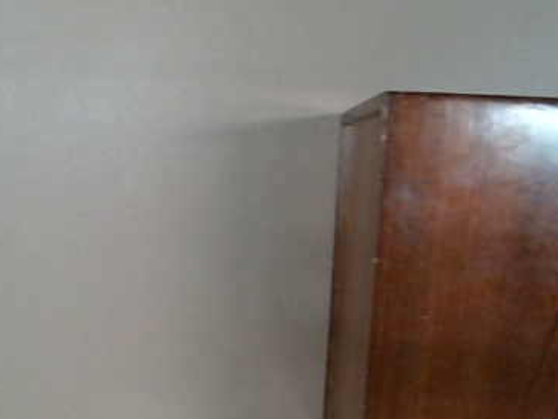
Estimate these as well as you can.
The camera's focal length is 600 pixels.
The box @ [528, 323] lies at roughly 42 cm from the camera.
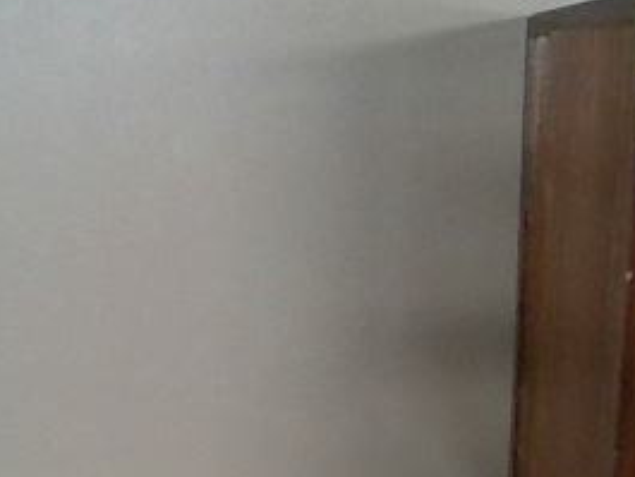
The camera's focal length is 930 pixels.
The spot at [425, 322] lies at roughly 62 cm from the camera.
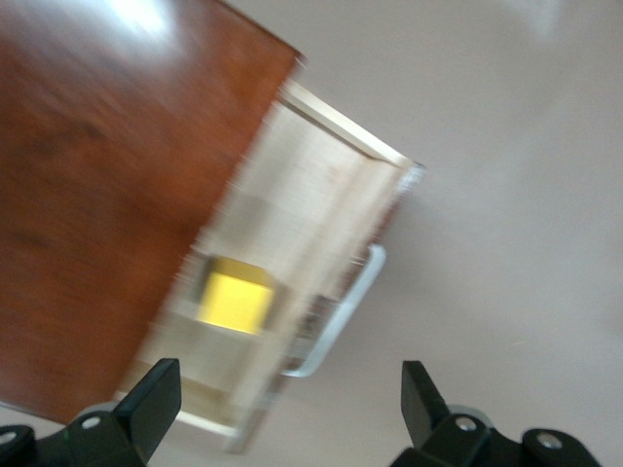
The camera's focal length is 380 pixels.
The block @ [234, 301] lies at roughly 36 cm from the camera.
